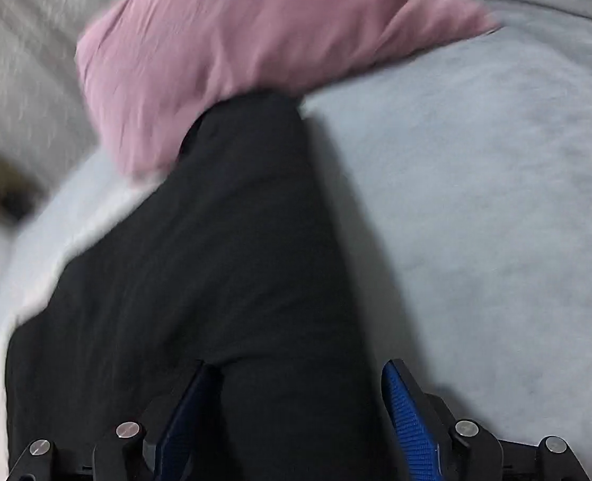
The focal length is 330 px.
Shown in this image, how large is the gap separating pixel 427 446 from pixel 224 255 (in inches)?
4.80

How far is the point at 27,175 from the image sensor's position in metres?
2.287

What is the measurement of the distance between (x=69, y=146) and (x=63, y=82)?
60.3cm

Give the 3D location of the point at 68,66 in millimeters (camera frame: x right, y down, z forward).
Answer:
(-1796, -1453, 1856)

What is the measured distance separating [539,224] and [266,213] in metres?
0.158

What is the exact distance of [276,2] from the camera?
346 mm

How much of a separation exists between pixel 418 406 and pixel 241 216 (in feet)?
0.411

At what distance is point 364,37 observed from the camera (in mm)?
351

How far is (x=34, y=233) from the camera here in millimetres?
1186

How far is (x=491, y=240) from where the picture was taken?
166 millimetres

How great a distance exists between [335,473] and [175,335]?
9.5cm

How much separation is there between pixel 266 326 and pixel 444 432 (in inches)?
3.09

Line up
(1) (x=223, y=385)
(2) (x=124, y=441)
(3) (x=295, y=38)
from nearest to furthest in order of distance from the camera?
(2) (x=124, y=441), (1) (x=223, y=385), (3) (x=295, y=38)

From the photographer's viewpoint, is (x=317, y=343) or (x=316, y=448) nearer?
(x=316, y=448)

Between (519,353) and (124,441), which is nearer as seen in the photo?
(124,441)

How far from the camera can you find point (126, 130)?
1.749 feet

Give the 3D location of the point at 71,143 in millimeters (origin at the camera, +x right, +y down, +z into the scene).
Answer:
(-1954, -909, 2291)

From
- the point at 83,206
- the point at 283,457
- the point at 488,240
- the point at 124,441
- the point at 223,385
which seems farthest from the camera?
the point at 83,206

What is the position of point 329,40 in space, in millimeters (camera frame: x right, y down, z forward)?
(42, -261, 365)

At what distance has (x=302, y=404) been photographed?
0.100 meters

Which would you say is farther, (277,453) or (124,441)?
(277,453)

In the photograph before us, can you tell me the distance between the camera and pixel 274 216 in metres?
0.166

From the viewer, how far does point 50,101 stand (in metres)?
1.975
